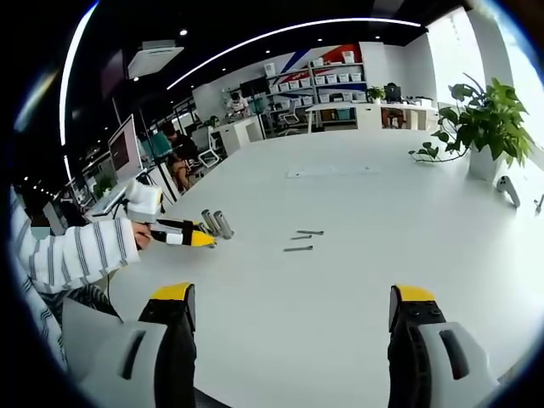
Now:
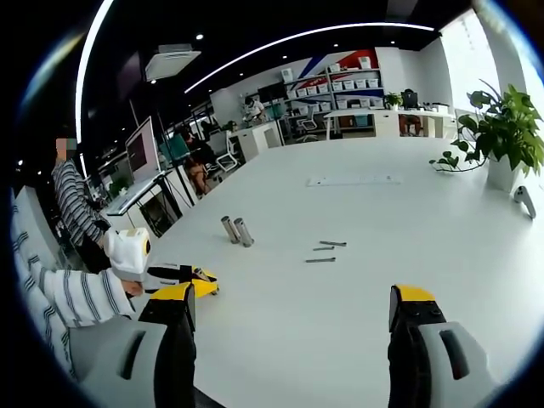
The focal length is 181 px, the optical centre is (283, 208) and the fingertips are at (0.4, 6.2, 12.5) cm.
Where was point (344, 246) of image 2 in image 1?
[321, 235]
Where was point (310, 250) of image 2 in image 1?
[289, 239]
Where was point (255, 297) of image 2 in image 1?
[236, 289]
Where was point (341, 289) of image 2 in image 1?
[318, 277]
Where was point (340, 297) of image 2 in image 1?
[318, 285]
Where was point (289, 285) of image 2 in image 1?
[268, 274]
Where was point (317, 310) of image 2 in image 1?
[296, 299]
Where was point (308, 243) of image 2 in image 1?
[287, 233]
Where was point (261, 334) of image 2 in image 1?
[244, 325]
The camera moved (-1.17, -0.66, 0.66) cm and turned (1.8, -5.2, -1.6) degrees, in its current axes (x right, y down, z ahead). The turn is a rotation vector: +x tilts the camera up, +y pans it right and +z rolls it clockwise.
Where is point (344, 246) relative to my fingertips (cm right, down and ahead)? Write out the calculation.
In image 1: (321, 235)
Lens distortion: small
Corrected for the turn = (321, 235) rotated by (-1.8, 5.2, 1.6) degrees = (338, 243)
Parallax in x = 338 - 344 = -6 px, too small to triangulate
Estimated depth ~ 31.2 cm
Right of the camera ~ 11.1 cm
Down from the camera ~ 6.9 cm
From the fingertips = (right, down, depth) - fingertips = (11.1, 6.9, 31.2) - (0.4, 6.2, 12.5) = (10.7, 0.7, 18.7) cm
If I closed now, would that point be between the fingertips? no
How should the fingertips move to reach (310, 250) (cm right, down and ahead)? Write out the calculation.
In image 1: (289, 239)
Lens distortion: small
Corrected for the turn = (289, 239) rotated by (-1.8, 5.2, 1.6) degrees = (305, 246)
Parallax in x = 305 - 310 = -5 px, too small to triangulate
Estimated depth ~ 33.0 cm
Right of the camera ~ 5.1 cm
Down from the camera ~ 7.7 cm
From the fingertips = (right, down, depth) - fingertips = (5.1, 7.7, 33.0) - (0.4, 6.2, 12.5) = (4.7, 1.5, 20.5) cm
If I closed now, would that point be between the fingertips? no
